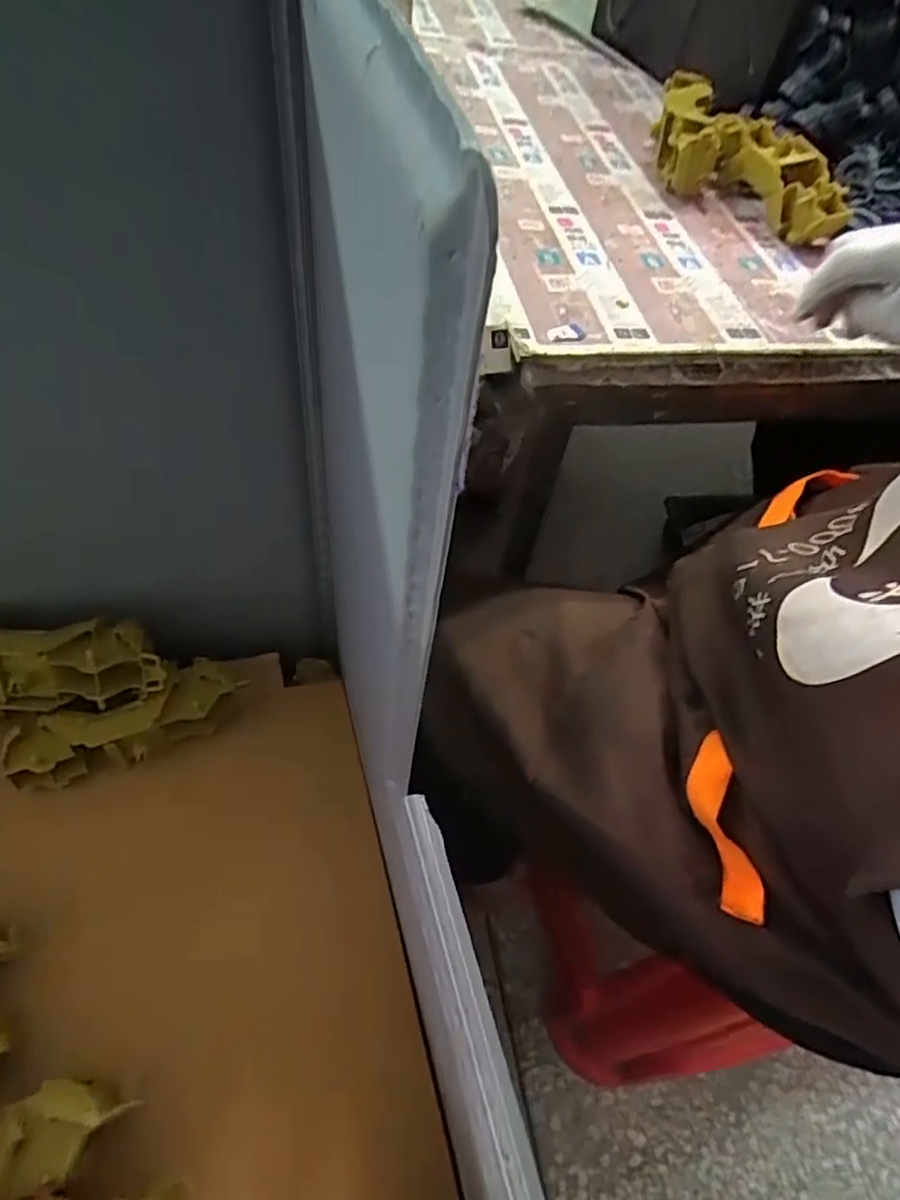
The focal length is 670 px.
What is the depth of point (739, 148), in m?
0.597
